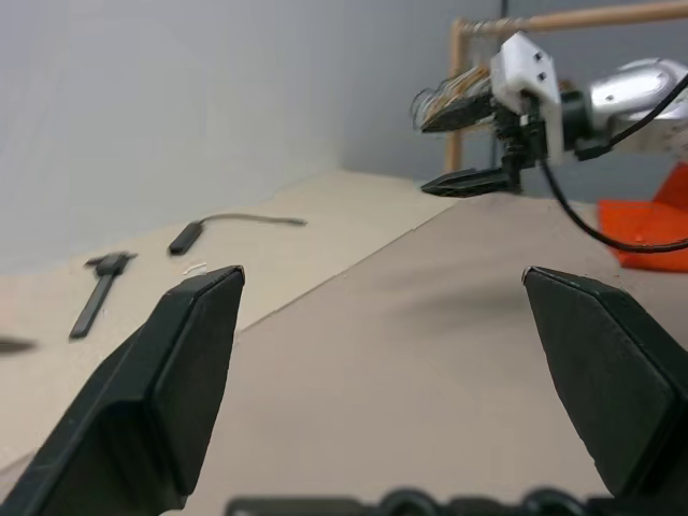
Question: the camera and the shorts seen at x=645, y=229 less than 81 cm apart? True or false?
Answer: True

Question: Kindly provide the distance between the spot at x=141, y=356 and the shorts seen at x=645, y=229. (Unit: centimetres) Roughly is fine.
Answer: 69 cm

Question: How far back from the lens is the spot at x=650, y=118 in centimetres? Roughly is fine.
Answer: 30 cm

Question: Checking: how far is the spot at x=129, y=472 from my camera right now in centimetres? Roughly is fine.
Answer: 6 cm

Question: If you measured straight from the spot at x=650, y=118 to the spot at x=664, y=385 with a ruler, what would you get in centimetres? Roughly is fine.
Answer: 32 cm

